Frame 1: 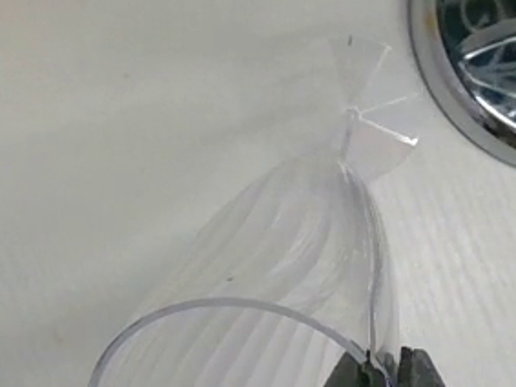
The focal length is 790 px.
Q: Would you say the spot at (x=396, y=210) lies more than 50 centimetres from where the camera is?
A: no
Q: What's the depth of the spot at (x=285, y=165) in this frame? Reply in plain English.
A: Estimated at 36 centimetres.
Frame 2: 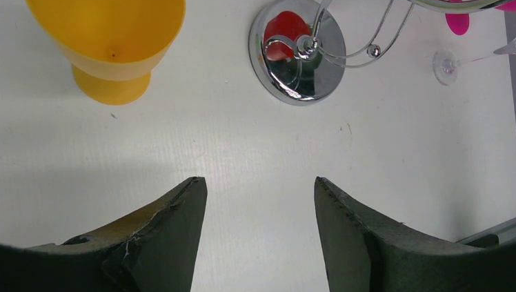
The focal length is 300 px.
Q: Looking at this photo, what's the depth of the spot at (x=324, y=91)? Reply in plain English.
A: 42 centimetres from the camera.
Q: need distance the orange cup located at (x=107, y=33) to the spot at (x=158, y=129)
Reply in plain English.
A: roughly 12 centimetres
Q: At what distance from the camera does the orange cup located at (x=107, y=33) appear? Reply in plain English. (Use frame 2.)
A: I'd say 25 centimetres.
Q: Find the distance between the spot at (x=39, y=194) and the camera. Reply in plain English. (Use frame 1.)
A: It's 36 centimetres away.
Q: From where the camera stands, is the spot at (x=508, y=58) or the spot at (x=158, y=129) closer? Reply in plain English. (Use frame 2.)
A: Closer: the spot at (x=158, y=129)
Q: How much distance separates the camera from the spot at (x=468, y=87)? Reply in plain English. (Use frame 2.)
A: Around 59 centimetres.
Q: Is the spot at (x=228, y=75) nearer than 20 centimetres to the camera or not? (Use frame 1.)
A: no
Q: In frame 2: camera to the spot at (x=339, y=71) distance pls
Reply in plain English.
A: Looks like 43 centimetres.
